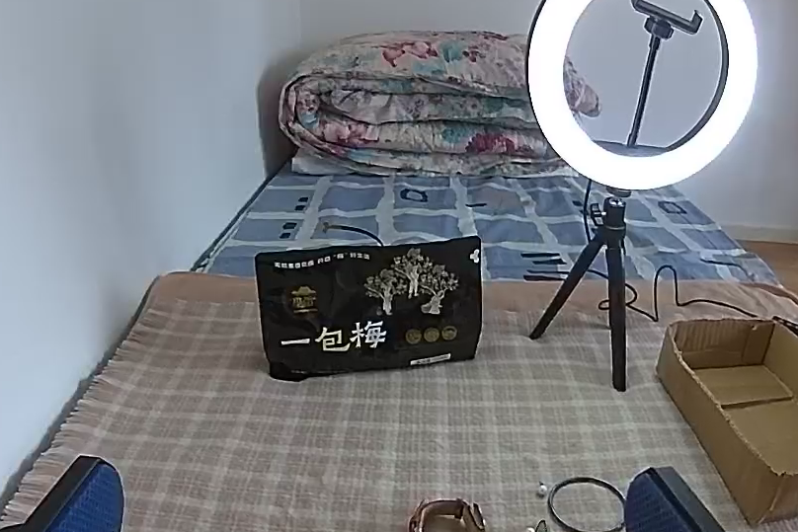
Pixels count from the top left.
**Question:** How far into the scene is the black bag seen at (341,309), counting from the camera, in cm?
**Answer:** About 63.8 cm.

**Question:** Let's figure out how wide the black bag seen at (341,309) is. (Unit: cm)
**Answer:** About 13.4 cm.

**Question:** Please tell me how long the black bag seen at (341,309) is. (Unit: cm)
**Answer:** About 23.6 cm.

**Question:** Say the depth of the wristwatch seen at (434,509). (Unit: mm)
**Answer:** About 467 mm.

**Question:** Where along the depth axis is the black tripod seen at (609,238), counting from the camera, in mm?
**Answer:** About 627 mm.

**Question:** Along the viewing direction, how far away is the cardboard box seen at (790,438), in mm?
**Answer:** About 507 mm.

